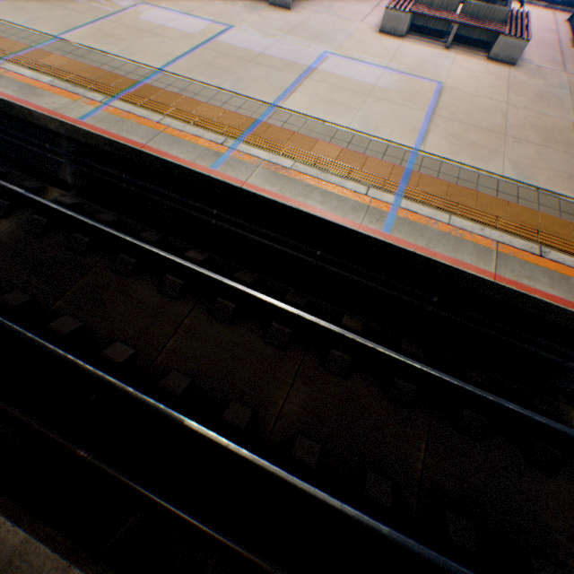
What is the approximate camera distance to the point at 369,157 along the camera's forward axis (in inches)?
210

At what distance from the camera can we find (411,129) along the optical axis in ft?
19.4

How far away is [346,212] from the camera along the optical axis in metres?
4.54

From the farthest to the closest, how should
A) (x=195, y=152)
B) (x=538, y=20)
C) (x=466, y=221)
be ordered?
(x=538, y=20) > (x=195, y=152) > (x=466, y=221)

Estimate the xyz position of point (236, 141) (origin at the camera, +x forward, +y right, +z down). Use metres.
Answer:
(5.31, -0.94, -2.70)

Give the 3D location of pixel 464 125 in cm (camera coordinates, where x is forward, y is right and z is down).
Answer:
(614, 379, -347)

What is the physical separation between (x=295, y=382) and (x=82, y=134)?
590 cm

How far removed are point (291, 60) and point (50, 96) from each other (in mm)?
5410

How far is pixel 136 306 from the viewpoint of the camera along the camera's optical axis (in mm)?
4770

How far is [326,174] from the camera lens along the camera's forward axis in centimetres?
498

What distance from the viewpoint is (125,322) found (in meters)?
4.61

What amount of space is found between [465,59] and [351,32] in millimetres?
3341

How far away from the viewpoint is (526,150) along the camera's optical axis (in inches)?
228

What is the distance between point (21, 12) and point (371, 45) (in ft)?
31.2

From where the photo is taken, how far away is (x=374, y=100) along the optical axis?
645cm

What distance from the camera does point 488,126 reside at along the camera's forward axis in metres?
6.18

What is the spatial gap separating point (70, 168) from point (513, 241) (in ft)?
27.6

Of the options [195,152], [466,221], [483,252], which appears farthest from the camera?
[195,152]

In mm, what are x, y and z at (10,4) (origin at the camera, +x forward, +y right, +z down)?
(7859, -7577, -7724)

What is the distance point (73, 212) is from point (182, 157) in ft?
7.53

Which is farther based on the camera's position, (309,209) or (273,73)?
(273,73)

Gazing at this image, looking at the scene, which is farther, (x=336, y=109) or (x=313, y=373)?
(x=336, y=109)
